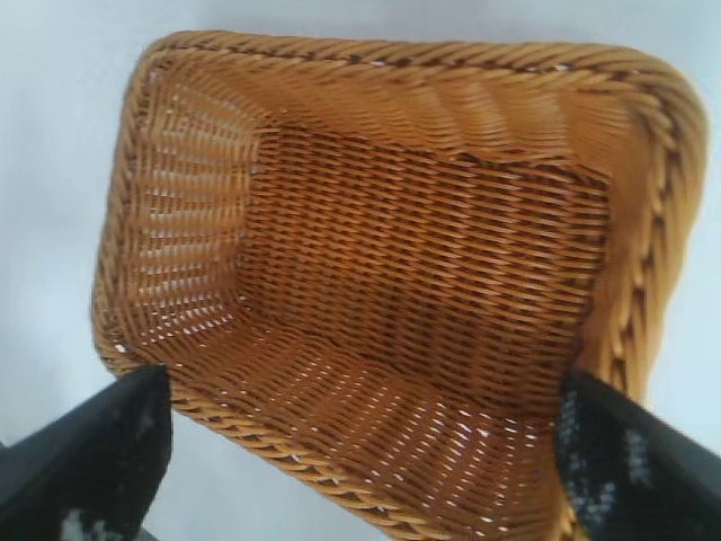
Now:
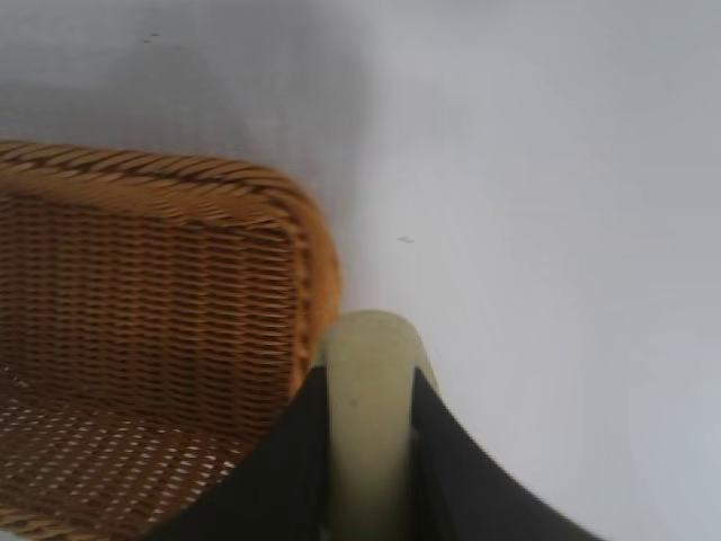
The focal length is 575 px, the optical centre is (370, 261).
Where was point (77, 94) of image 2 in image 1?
[362, 30]
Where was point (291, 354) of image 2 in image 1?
[556, 313]
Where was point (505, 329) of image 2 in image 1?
out of view
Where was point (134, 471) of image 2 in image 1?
[366, 408]
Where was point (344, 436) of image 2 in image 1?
moved
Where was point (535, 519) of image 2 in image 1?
on the gripper
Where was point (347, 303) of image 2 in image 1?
hidden
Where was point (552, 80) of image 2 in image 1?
out of view
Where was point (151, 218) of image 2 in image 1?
[418, 153]
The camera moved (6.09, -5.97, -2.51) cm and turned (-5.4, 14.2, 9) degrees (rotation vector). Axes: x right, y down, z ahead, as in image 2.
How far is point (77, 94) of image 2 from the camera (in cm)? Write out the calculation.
In image 1: (362, 30)
Lens distortion: small
With the camera's turn undone = (362, 30) rotated by (5.4, -14.2, -9) degrees = (168, -31)
Shift in y = -31 - 94 = -125 px
Pixels from centre = -31 - 261 = -292 px
Depth = (focal length * move down - pixels from centre * move ahead) / shift = (575 * (-5.97) - (-292) * (-2.51)) / (-125) = (-3432.75 - 732.92) / (-125) = -4165.67 / (-125) = 33.3 cm
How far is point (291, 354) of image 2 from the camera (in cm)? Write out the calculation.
In image 1: (556, 313)
Lens distortion: small
With the camera's turn undone = (556, 313) rotated by (5.4, -14.2, -9) degrees = (409, 240)
Shift in x = 409 - 291 = 118 px
Pixels from centre = 409 - 370 = 39 px
Depth = (focal length * move right - pixels from centre * move ahead) / shift = (575 * 6.09 - 39 * (-2.51)) / 118 = (3501.75 - (-97.89)) / 118 = 3599.64 / 118 = 30.5 cm
